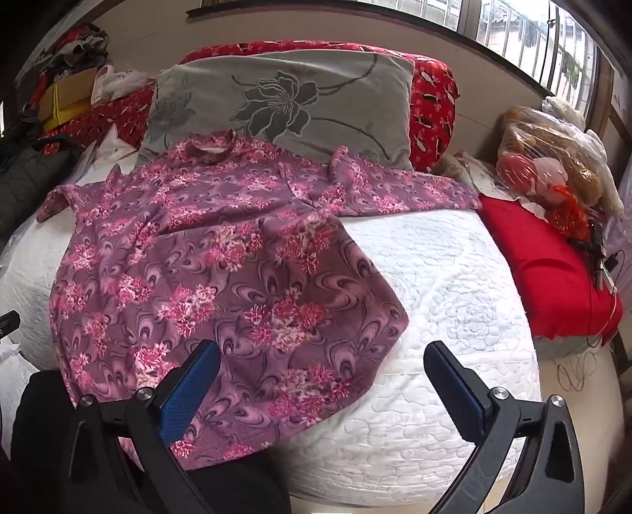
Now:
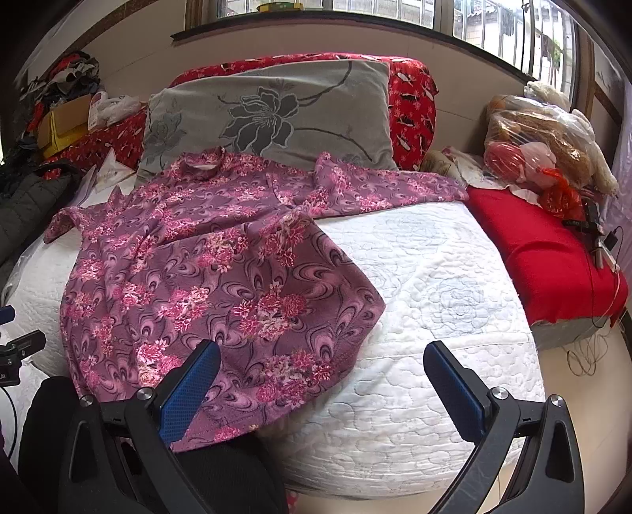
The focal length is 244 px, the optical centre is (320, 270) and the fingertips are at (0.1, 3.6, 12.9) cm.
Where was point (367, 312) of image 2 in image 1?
[391, 328]
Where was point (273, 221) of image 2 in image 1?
[294, 220]
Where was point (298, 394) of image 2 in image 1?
[315, 411]
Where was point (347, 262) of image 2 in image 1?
[375, 274]
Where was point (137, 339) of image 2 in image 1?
[134, 342]
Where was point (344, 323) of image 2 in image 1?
[367, 339]
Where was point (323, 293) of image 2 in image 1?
[346, 304]
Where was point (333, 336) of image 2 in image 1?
[355, 352]
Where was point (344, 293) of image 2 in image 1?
[368, 306]
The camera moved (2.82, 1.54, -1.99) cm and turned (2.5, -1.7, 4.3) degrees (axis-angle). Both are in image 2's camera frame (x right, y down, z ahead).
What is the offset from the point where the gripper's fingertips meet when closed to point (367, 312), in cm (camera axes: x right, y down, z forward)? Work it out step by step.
Match in image 1: (391, 328)
Lens distortion: too large to triangulate
Depth by eye ≈ 21.1 cm
Right of the camera = (x - centre x) × depth / focal length = (367 - 320) × 21.1 / 244 = 4.1 cm
Down from the camera = (y - centre y) × depth / focal length = (312 - 270) × 21.1 / 244 = 3.6 cm
Offset = (right, down, depth) - fingertips = (4.1, 3.6, 21.1) - (0.1, 3.6, 12.9) = (4.0, 0.0, 8.2) cm
Is that point where the fingertips would close? no
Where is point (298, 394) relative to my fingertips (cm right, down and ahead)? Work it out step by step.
Match in image 1: (315, 411)
Lens distortion: too large to triangulate
Depth by eye ≈ 18.8 cm
Right of the camera ≈ -1.8 cm
Down from the camera ≈ 10.6 cm
Offset = (right, down, depth) - fingertips = (-1.8, 10.6, 18.8) - (0.1, 3.6, 12.9) = (-1.9, 7.0, 5.9) cm
Is that point where the fingertips would close? no
